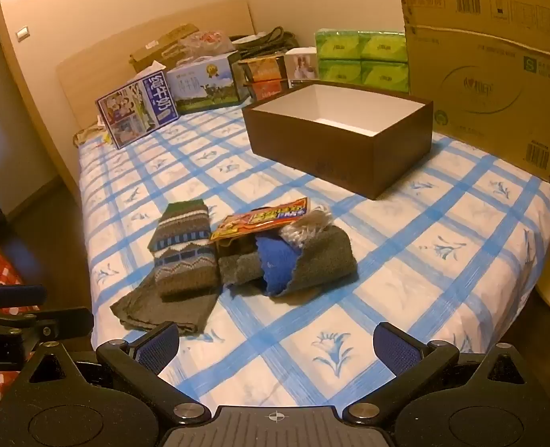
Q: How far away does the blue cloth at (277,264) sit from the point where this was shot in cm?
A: Roughly 35.7 centimetres.
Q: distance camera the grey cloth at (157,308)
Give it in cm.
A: The depth is 38.3 centimetres.
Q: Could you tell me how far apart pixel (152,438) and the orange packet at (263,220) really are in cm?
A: Close to 37.8 centimetres.
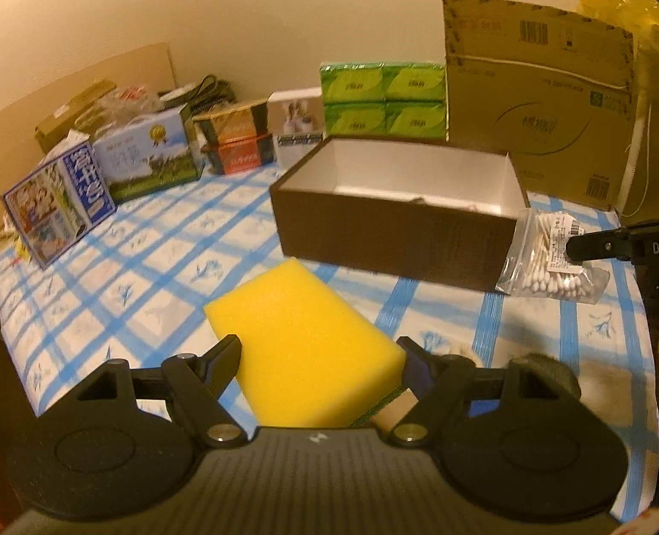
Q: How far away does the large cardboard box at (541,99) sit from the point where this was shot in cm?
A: Roughly 44.2 centimetres.
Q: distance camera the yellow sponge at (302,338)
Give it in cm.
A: The depth is 14.0 centimetres.
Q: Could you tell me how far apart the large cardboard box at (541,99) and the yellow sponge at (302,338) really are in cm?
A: Close to 62.0 centimetres.
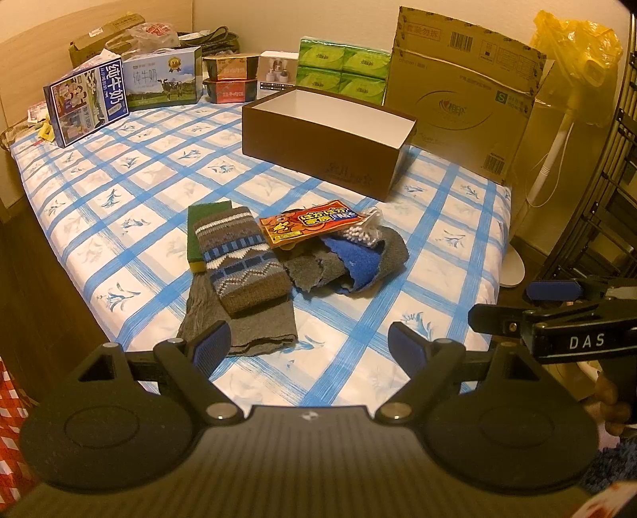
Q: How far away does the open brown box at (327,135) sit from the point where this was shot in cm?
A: Roughly 52.5 centimetres.
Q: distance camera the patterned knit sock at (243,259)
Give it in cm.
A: The depth is 36.8 centimetres.
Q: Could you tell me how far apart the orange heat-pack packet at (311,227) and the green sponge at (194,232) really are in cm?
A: Close to 16.4 centimetres.
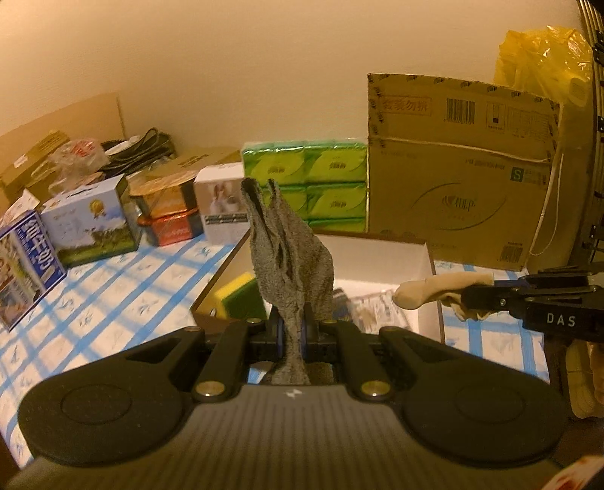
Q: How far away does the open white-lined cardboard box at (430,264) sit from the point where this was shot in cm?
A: Roughly 41.8 centimetres.
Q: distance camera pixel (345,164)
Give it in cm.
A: The depth is 56.8 centimetres.
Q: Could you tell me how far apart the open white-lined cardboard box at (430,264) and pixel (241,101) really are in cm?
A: Close to 104.9 centimetres.
